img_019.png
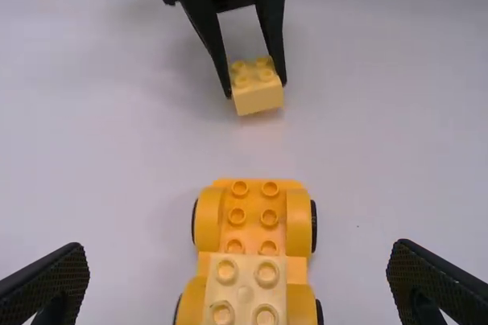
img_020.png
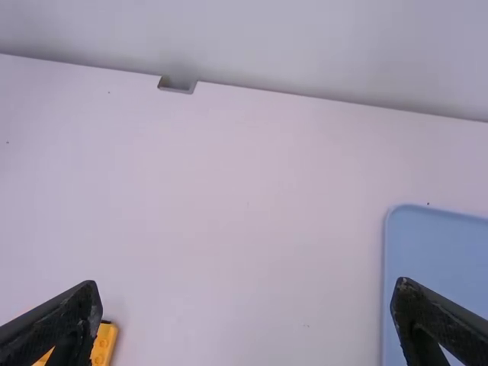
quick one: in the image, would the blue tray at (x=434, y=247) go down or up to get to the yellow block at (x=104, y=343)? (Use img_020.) down
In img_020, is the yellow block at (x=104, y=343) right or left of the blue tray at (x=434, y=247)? left
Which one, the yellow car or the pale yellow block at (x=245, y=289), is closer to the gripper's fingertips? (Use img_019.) the pale yellow block
